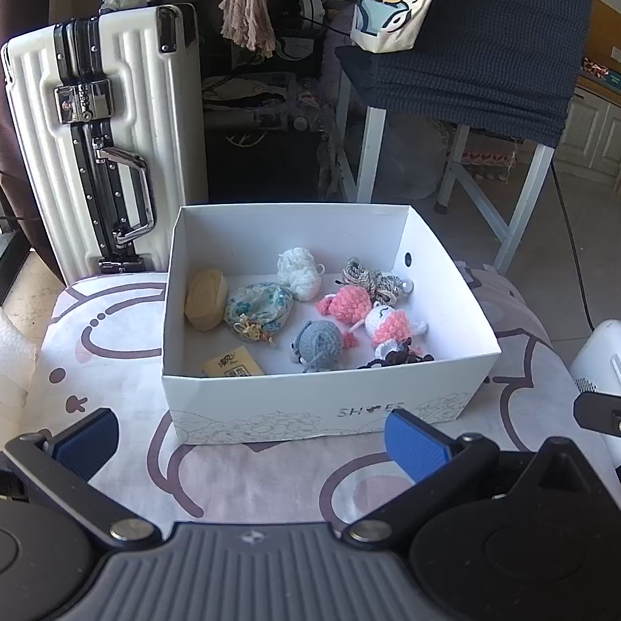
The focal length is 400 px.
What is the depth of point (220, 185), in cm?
85.5
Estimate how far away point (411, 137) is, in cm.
98.8
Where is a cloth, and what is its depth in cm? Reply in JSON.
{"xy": [494, 58], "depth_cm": 42.7}
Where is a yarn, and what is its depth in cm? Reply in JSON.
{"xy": [299, 273], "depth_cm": 50.6}
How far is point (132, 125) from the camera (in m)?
0.432
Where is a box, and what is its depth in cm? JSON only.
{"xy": [283, 403], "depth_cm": 32.9}
